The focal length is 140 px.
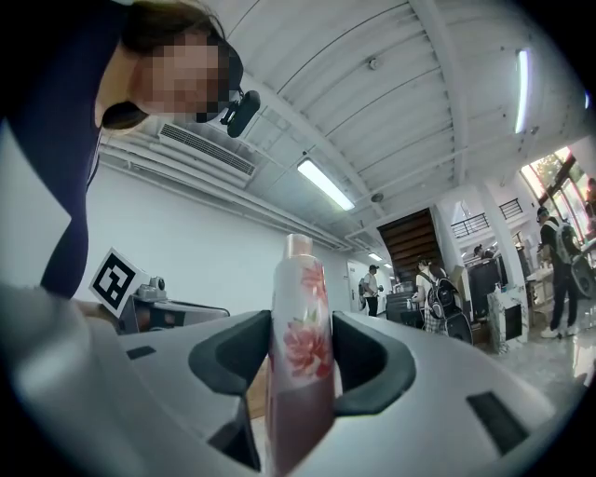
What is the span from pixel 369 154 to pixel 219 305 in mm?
2904

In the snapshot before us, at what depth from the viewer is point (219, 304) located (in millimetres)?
1648

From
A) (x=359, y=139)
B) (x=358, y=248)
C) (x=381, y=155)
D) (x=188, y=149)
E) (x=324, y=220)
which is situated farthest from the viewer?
(x=358, y=248)

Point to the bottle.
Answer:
[301,344]

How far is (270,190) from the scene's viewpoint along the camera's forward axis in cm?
231.8

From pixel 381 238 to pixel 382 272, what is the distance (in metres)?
1.929

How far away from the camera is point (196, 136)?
3.877 ft

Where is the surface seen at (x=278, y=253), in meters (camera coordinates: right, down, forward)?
(-0.409, 0.267, 2.623)

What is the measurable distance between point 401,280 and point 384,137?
3535mm

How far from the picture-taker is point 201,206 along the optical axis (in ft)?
6.114

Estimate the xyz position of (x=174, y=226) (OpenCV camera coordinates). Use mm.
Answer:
(-1687, -172, 1518)

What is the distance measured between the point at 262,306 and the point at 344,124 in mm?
2722

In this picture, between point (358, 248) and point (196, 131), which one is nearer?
point (196, 131)

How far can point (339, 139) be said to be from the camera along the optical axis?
1.508 meters

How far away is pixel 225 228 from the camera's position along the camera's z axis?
2.050m

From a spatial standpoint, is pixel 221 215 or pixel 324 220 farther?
pixel 324 220

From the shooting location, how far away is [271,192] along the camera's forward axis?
7.726 feet

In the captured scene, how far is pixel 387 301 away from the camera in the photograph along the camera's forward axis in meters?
2.452
